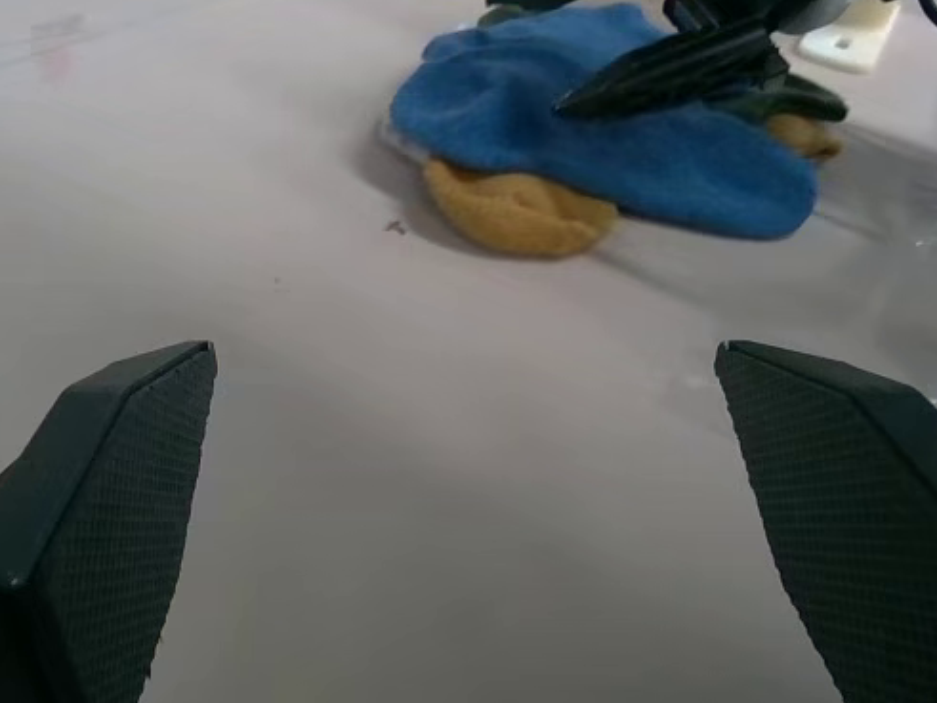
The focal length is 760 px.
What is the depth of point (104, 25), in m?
0.359
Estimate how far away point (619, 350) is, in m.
0.222
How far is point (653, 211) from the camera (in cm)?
27.6
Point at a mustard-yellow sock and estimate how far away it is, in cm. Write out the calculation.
Pixel: (521, 213)
Edge pixels: (431, 200), (610, 231)
Apparent size = √((610 - 431)² + (231 - 200)²) = 182 px
Real size ≈ 6.4 cm
Depth = focal length × real size / apparent size = 760 × 6.4 / 182 = 26.7 cm
